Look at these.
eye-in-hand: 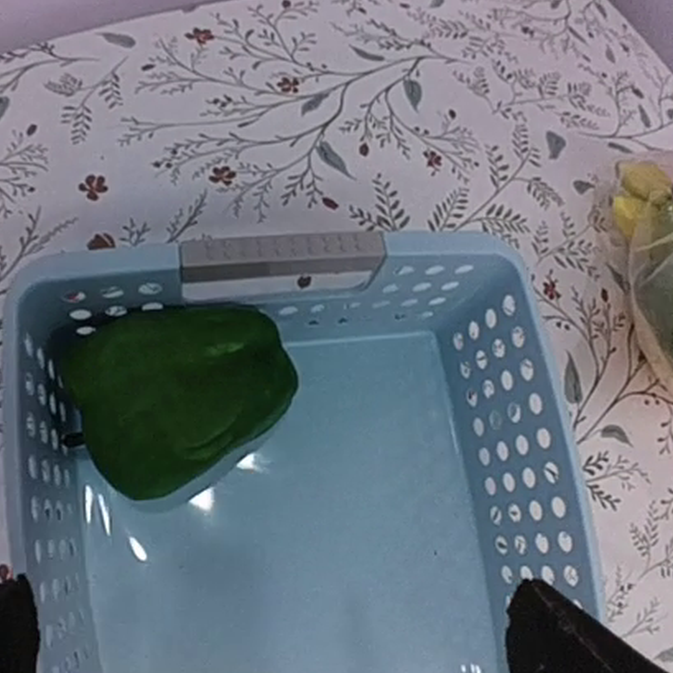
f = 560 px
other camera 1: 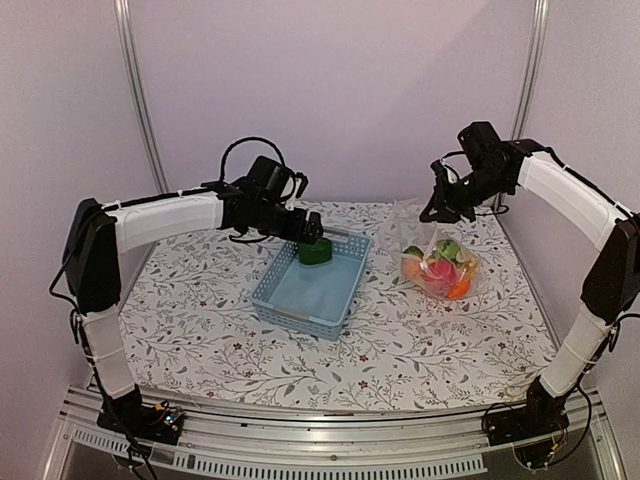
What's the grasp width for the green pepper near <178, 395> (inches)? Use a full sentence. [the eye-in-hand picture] The green pepper near <178, 395> has a width of 3.4 inches.
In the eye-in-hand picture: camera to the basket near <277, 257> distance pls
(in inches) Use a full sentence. From the lens, the basket near <277, 257> is about 8.1 inches away.
